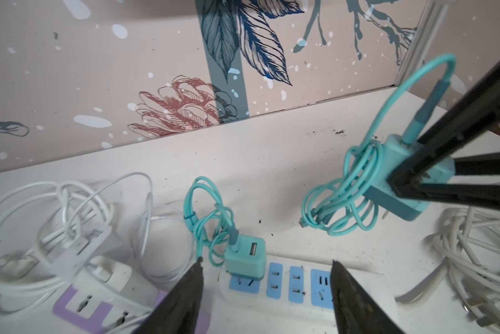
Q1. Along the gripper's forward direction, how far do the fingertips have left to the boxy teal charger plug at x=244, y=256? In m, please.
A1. Around 0.063 m forward.

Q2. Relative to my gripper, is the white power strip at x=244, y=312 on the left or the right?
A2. I'd say left.

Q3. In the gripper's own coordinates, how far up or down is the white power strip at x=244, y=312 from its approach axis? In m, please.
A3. It's 0.152 m down.

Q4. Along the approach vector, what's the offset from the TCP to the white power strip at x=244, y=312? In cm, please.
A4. Approx. 5.7 cm.

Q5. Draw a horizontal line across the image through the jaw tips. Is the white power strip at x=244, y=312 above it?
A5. No.

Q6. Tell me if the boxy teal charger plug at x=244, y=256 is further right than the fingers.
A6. no

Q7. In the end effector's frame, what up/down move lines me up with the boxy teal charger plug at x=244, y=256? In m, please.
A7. Move the gripper 0.072 m down.

